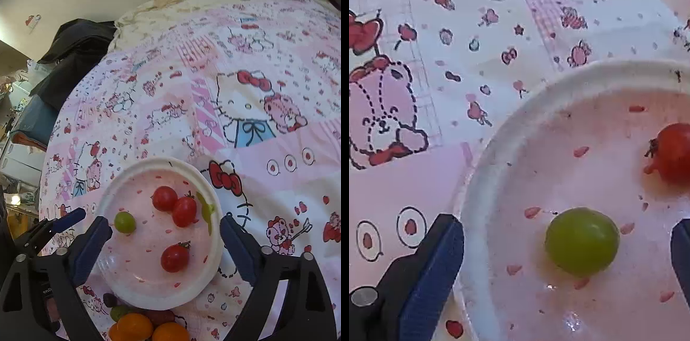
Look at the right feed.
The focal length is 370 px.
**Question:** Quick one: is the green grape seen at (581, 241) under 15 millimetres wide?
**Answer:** No

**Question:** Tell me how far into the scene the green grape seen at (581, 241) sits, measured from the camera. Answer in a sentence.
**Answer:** From the viewpoint of this photo, the green grape seen at (581, 241) is 156 millimetres away.

